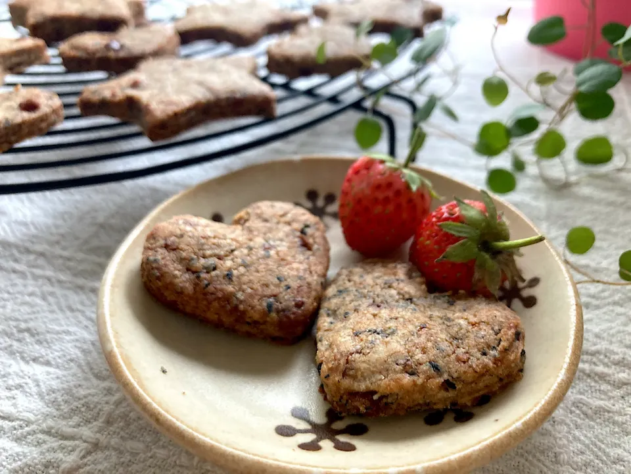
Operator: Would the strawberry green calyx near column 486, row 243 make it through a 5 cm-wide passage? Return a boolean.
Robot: true
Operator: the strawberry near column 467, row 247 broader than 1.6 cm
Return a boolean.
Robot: true
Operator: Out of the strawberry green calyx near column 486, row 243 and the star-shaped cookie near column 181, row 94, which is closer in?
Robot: strawberry green calyx
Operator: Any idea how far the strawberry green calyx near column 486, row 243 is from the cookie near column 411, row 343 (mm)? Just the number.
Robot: 37
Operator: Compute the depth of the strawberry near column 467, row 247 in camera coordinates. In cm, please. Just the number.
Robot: 22.8
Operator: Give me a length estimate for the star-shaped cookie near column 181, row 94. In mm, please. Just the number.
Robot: 65
